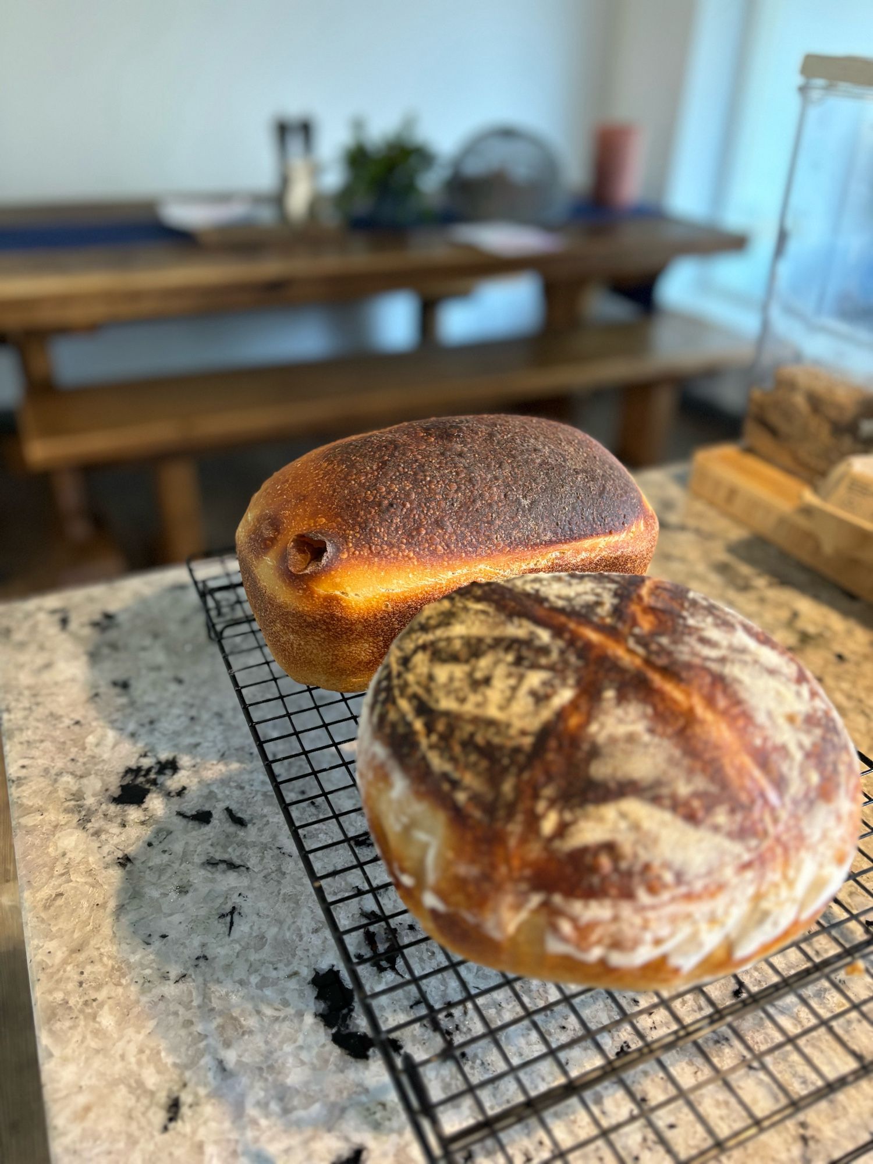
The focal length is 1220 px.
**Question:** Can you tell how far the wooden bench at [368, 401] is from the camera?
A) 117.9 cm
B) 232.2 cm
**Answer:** B

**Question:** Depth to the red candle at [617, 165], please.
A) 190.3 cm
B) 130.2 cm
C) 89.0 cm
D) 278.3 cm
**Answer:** D

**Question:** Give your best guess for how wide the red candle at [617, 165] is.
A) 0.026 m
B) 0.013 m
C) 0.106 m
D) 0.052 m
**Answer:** C

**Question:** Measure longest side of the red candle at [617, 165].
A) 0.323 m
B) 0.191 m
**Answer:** B

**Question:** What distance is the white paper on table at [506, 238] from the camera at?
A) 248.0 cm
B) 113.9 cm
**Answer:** A

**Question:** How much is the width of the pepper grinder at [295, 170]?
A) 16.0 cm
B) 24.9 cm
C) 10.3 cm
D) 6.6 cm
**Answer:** D

